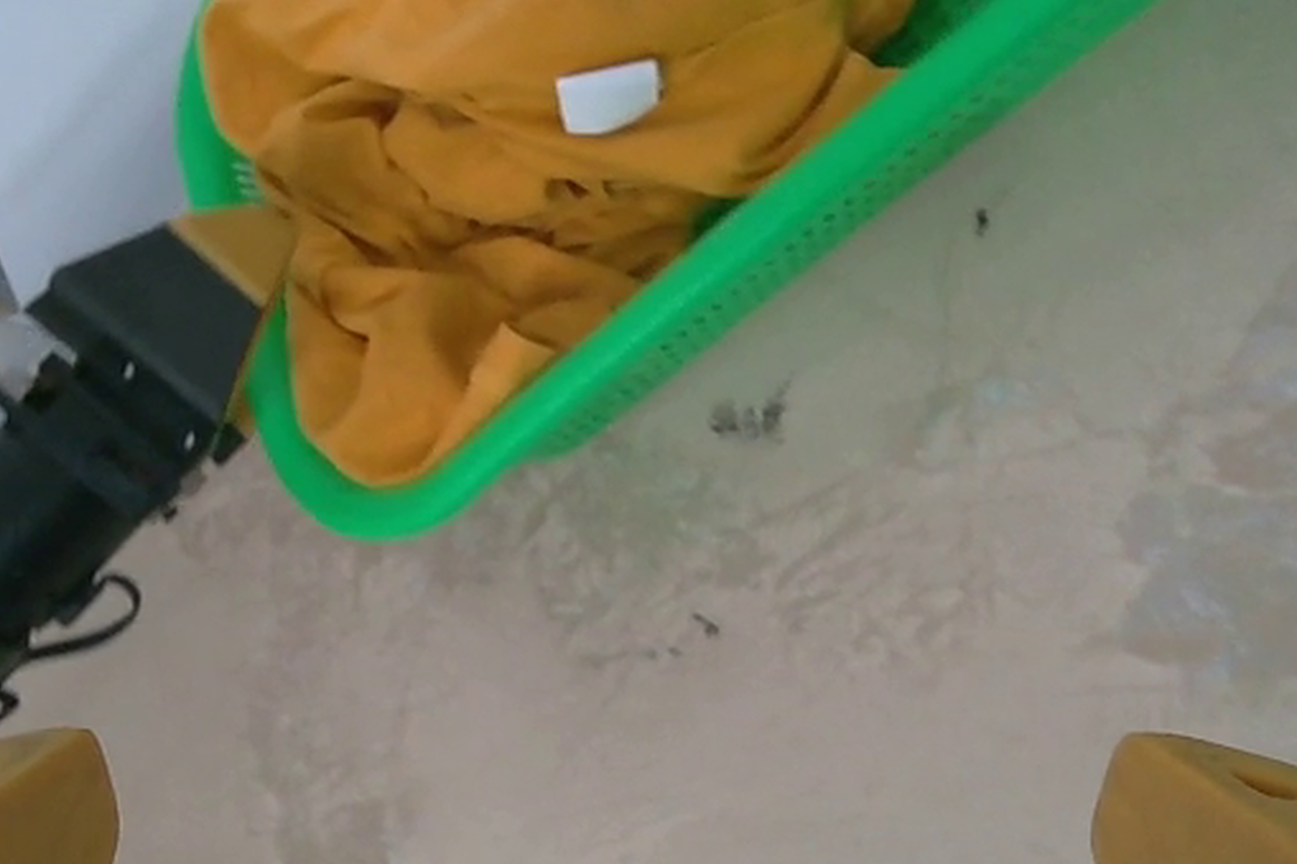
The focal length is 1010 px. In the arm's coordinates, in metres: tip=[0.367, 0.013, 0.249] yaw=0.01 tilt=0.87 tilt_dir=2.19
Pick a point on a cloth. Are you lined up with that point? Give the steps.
Cloth: at (475, 16)
Where the gripper would land, going straight down: (1079, 680)
Offset right in the picture ≈ -0.131 m
Offset up in the picture ≈ 0.197 m
Picture right, in the arm's axes = (cos(yaw), sin(yaw)) = (cos(0.01), sin(0.01)) = (1.000, 0.010)
Picture up, in the arm's axes = (-sin(yaw), cos(yaw)) = (-0.010, 1.000)
Move = offset right × picture right + offset up × picture up = -0.131 × (1.000, 0.010) + 0.197 × (-0.010, 1.000) = (-0.133, 0.196) m
Target = tip + move = (0.367, 0.013) + (-0.133, 0.196) = (0.234, 0.209) m
Distance to move = √((-0.133)² + 0.196²) = 0.237 m
Lined up (within 0.02 m)? 0.237 ≥ 0.02, so no
